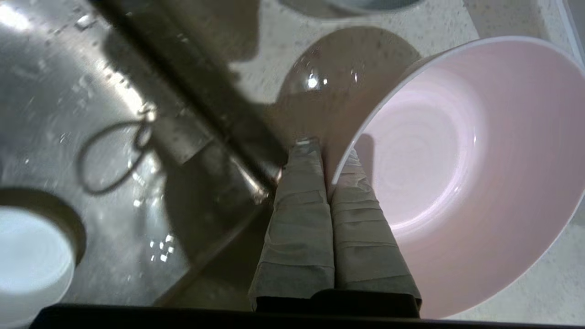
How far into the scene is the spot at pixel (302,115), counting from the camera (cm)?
Roughly 19.1 cm from the viewpoint.
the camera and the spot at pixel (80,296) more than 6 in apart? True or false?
True
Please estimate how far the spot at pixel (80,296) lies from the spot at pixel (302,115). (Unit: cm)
About 34.6 cm apart.
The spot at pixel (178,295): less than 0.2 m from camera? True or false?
False
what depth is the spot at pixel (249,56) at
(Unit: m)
Estimated at 0.183 m.
